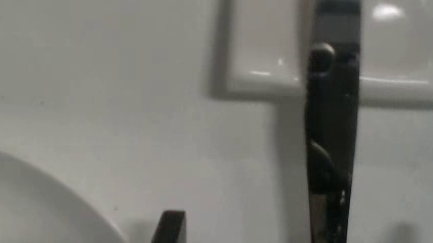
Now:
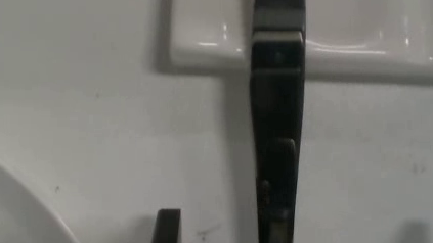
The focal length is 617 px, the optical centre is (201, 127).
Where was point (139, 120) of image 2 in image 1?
[197, 143]
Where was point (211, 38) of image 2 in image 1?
[267, 67]
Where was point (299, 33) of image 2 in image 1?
[354, 63]
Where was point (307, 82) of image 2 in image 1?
[361, 108]
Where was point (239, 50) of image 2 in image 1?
[295, 79]
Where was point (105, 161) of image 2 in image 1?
[164, 182]
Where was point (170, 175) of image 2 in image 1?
[225, 195]
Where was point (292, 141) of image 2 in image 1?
[345, 166]
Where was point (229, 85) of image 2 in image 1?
[283, 110]
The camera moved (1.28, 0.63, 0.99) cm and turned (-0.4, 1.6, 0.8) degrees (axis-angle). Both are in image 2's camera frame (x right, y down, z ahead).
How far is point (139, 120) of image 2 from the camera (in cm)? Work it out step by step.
Same point in image 1: (197, 143)
Lens distortion: small
Without the rotation = (197, 143) rotated by (0.4, -1.6, -0.8) degrees = (180, 139)
Shift in x = 180 - 139 = 41 px
Pixels from centre = 180 - 201 = -21 px
Depth = (focal length * move right - pixels from centre * move ahead) / shift = (617 * 1.28 - (-21) * 0.99) / 41 = (789.76 - (-20.79)) / 41 = 810.55 / 41 = 19.8 cm
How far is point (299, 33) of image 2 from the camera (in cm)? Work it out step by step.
Same point in image 1: (354, 63)
Lens distortion: small
Without the rotation = (354, 63) rotated by (0.4, -1.6, -0.8) degrees = (335, 57)
Shift in x = 335 - 299 = 36 px
Pixels from centre = 335 - 201 = 134 px
Depth = (focal length * move right - pixels from centre * move ahead) / shift = (617 * 1.28 - 134 * 0.99) / 36 = (789.76 - 132.66) / 36 = 657.1 / 36 = 18.3 cm
